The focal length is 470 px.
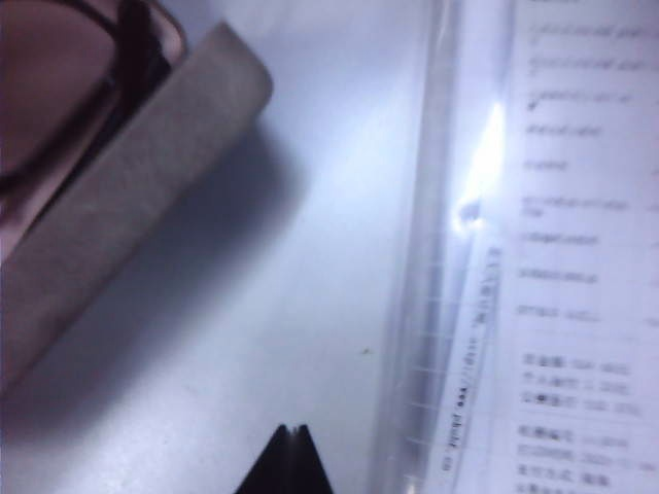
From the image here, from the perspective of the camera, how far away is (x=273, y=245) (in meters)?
0.15

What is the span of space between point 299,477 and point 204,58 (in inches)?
3.12

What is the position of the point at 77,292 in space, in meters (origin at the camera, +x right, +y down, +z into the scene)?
(-0.053, 0.010, 0.097)

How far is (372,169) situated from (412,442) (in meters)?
0.08

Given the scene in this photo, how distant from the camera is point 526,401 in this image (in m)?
0.13

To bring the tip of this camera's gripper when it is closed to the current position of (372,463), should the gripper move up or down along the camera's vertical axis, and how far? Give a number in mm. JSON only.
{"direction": "down", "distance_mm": 28}

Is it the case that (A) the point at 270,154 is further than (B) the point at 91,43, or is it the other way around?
(A) the point at 270,154

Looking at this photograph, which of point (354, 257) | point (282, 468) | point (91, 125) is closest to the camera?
point (282, 468)

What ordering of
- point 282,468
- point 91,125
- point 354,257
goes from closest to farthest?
point 282,468 → point 91,125 → point 354,257

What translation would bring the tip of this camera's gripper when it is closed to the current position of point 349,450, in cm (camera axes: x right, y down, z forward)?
(1.3, 2.4, 4.5)

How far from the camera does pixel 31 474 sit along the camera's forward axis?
0.487 ft

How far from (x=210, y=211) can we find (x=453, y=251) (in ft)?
0.25

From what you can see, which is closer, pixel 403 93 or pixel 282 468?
pixel 282 468

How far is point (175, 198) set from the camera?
0.10 m

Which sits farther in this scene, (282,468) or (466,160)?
(466,160)

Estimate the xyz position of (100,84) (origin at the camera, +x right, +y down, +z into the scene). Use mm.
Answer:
(-62, -42, 124)

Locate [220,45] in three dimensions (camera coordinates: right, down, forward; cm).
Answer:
(-2.3, -3.9, 9.2)

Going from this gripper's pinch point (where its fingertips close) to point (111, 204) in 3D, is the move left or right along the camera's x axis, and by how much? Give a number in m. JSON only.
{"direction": "left", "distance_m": 0.036}

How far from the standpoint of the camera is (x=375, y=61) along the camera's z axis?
0.15 meters

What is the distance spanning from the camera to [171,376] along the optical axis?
147 millimetres

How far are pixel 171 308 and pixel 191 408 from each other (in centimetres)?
3.1

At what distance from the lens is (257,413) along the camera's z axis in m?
0.14

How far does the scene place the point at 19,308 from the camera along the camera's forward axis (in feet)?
0.31

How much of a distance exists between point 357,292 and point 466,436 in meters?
0.05

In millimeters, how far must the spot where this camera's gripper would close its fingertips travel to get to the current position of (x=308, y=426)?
50

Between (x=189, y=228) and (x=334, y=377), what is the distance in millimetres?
65

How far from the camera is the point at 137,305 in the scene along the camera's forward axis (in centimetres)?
14.9
